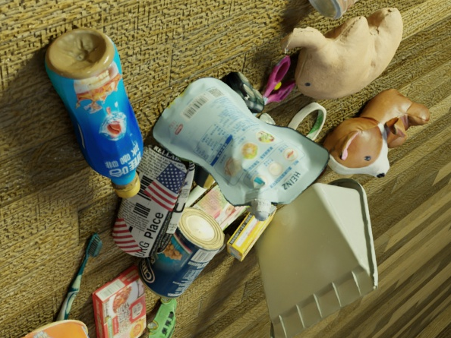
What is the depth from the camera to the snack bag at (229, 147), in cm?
77.4
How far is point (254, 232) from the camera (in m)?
1.065
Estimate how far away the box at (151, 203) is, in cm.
85.2
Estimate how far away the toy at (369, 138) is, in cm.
117.6
